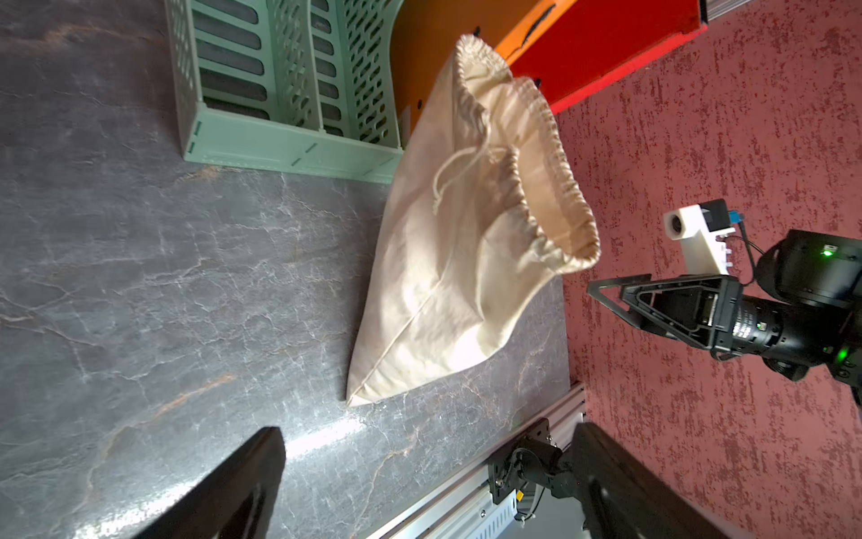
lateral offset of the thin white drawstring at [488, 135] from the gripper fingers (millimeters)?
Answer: Around 29 millimeters to the right.
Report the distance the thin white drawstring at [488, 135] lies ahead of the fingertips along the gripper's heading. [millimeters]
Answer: 92 millimeters along the approach axis.
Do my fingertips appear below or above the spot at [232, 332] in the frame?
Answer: In the frame, the fingertips are below the spot at [232, 332].
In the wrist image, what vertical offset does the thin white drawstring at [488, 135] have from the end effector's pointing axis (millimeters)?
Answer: Looks like 76 millimeters up.
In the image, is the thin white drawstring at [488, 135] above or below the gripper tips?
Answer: In the image, the thin white drawstring at [488, 135] is above the gripper tips.
